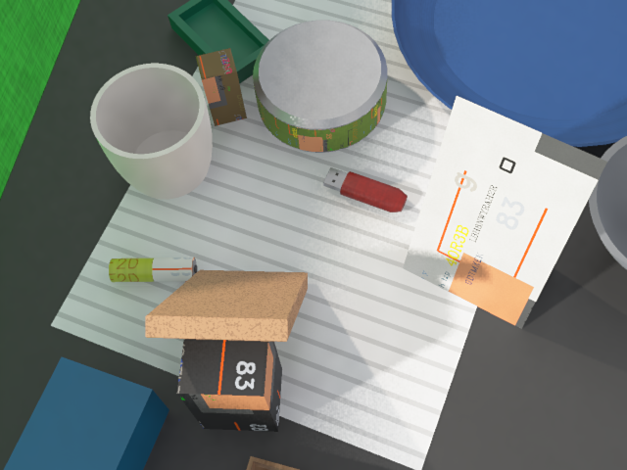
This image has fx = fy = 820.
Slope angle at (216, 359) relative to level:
0°
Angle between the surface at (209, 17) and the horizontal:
0°
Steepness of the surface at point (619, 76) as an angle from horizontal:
0°
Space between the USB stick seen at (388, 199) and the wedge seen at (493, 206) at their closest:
1.8cm
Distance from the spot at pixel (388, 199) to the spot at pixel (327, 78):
8.5cm
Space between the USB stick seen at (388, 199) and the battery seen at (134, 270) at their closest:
9.2cm
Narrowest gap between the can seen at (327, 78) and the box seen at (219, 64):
0.8cm
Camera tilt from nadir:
26°
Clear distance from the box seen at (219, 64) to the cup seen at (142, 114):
0.6cm
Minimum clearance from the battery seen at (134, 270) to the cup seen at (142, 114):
4.1cm
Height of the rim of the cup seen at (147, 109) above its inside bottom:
5.8cm
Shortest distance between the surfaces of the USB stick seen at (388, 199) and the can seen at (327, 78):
1.3cm
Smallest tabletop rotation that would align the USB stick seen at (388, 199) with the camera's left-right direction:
24°
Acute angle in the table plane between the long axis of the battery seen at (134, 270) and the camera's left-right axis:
0°
